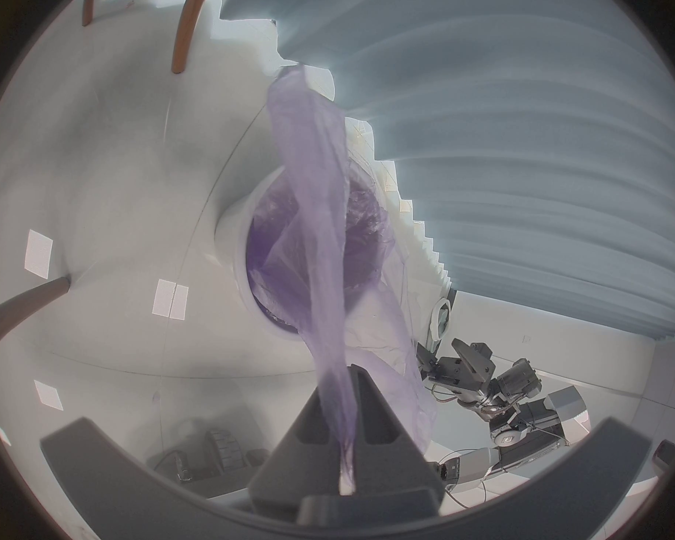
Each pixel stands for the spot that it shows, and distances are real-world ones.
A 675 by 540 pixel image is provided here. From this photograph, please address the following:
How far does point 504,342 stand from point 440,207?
1.678m

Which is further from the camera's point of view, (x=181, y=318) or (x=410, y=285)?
(x=410, y=285)

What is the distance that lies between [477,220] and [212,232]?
92.2cm

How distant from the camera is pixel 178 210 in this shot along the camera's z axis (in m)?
0.277

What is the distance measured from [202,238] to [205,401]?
0.371 metres

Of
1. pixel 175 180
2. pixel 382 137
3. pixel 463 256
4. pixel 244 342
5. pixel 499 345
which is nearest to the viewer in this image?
pixel 175 180

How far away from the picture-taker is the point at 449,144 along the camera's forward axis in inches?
16.88

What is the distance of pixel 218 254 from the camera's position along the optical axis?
0.334 m

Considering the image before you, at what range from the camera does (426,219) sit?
878mm

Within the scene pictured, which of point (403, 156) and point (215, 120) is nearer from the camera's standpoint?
point (215, 120)

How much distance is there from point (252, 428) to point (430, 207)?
107.3 cm

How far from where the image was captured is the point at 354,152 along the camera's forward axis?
1.866 ft

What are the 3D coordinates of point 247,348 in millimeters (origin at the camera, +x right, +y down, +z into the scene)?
(-218, 188, 420)

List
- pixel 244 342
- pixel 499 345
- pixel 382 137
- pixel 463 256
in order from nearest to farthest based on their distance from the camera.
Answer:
1. pixel 244 342
2. pixel 382 137
3. pixel 463 256
4. pixel 499 345

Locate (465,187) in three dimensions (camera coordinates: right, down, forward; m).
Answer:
(0.442, -0.290, 0.556)

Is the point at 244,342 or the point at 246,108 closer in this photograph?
the point at 246,108

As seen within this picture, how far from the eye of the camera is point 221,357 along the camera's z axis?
0.373 m

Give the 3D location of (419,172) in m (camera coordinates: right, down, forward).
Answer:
(0.309, -0.370, 0.641)

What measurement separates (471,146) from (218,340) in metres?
0.785

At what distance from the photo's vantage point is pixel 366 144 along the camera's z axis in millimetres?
602

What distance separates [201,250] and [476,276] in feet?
5.394

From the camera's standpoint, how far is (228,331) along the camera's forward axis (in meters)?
0.383

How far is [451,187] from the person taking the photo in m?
0.594
